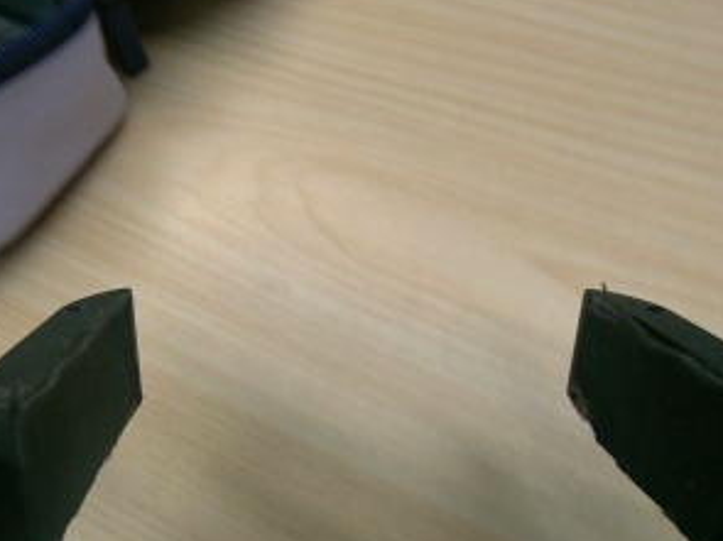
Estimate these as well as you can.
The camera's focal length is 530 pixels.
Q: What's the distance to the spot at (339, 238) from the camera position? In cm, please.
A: 15.2
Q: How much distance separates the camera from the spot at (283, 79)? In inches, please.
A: 7.3
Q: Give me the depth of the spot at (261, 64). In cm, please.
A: 18.8
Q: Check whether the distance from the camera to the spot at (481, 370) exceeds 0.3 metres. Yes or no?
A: no
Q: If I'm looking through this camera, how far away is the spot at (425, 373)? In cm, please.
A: 13.4
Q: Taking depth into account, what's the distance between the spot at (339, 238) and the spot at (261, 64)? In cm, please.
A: 8.0
